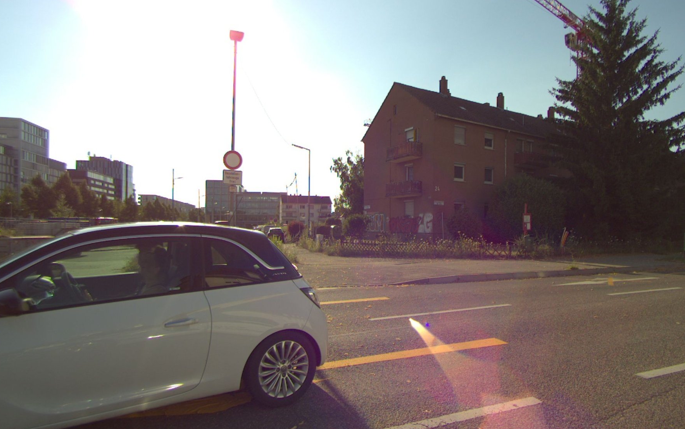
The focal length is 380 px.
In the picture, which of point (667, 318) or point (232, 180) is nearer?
point (667, 318)

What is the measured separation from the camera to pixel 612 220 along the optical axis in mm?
26483

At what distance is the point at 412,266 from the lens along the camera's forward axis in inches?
473

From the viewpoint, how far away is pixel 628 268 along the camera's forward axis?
13505 mm

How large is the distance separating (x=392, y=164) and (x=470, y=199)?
6.93 meters

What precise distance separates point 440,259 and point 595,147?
2106cm

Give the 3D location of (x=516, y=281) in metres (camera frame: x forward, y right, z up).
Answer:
(9.86, 4.53, -1.68)

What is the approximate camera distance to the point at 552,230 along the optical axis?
25.5 m

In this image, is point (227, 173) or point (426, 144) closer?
point (227, 173)

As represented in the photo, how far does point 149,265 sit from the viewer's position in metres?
2.98

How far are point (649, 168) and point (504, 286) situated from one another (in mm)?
24056

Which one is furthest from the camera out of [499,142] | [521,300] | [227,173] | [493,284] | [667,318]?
[499,142]

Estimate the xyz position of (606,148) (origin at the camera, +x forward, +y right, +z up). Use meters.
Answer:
(26.77, 18.57, 4.47)

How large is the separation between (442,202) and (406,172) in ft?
17.1

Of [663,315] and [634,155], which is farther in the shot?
[634,155]

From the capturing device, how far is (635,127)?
26.2 meters

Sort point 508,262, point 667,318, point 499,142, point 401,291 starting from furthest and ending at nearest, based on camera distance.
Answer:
point 499,142
point 508,262
point 401,291
point 667,318

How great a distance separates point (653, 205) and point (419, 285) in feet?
85.0

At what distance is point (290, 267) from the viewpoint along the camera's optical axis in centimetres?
330

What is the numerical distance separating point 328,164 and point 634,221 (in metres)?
41.3

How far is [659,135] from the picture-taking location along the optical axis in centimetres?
2375

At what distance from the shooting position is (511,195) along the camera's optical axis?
26.4 metres

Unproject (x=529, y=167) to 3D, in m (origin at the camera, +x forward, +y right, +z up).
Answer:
(34.10, 16.77, 3.99)
